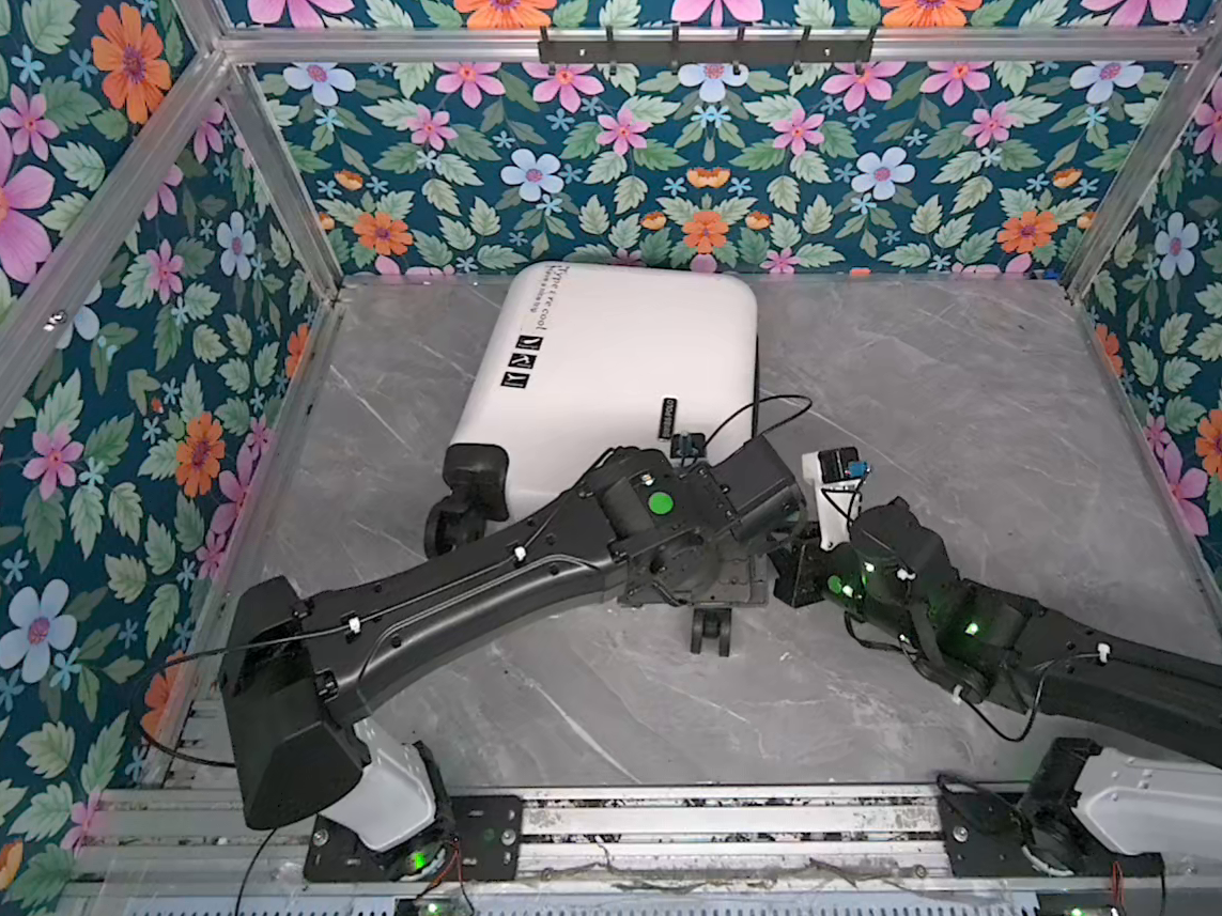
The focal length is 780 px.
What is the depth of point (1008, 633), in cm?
60.4
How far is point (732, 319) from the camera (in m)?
0.913
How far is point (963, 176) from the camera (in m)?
1.119
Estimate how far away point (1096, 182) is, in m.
1.122
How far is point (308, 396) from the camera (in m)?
1.106
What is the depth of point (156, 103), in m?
0.856
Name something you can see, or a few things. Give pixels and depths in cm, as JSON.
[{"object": "black hook rail", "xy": [611, 53], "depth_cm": 93.5}, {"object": "aluminium base rail", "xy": [789, 840], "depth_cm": 76.1}]
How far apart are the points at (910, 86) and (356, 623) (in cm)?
90.8
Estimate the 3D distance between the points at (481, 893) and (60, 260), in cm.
69.3
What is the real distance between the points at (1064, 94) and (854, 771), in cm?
85.5
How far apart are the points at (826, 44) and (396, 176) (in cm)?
61.3
